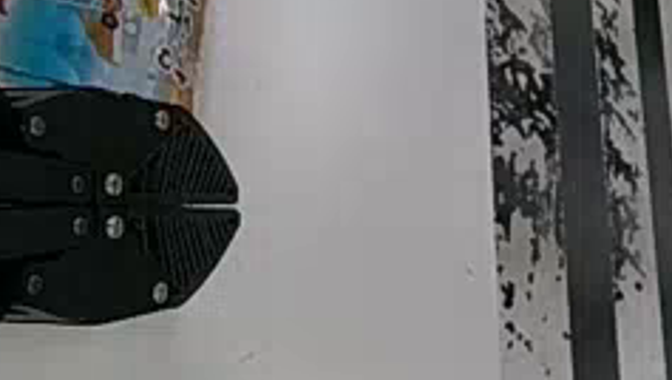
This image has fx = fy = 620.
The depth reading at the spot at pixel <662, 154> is 2.60m.
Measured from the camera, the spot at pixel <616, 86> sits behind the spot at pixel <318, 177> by 2.02m.
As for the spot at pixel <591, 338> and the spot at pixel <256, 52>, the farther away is the spot at pixel <591, 338>.
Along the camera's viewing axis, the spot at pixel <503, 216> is 1.75m out.
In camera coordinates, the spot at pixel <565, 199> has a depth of 1.99m.
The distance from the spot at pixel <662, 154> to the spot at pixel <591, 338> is 1.11m.
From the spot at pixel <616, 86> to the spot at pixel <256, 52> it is 2.38m.
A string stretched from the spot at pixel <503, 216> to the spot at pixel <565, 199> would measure 0.38m.
